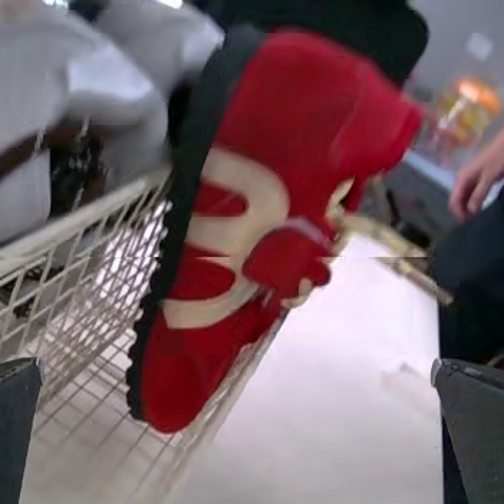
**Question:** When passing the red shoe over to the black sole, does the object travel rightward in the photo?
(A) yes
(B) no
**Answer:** B

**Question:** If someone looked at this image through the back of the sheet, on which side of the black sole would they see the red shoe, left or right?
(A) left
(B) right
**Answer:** A

